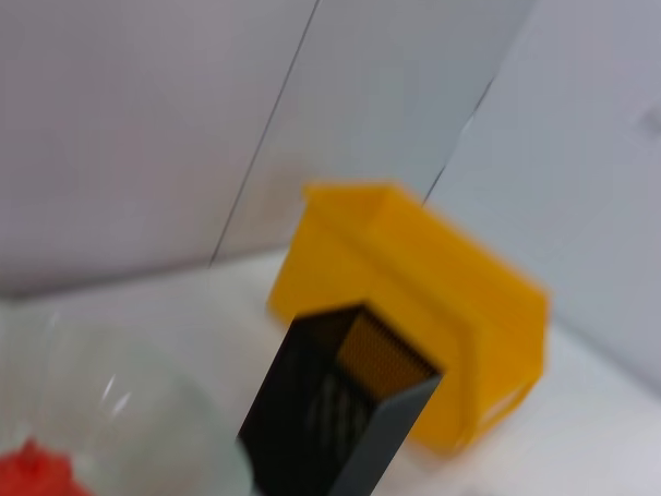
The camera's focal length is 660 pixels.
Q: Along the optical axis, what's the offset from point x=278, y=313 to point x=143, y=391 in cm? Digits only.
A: -20.0
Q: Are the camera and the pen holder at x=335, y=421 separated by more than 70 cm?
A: no
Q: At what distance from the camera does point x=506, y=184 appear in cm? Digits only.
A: 85.1
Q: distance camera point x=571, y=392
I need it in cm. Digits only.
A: 69.5
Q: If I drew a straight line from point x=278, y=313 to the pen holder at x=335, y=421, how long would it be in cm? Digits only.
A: 21.8
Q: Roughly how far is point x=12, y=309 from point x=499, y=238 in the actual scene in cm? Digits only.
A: 64.8
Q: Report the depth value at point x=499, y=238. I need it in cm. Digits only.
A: 86.9
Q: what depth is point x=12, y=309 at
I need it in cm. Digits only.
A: 35.1
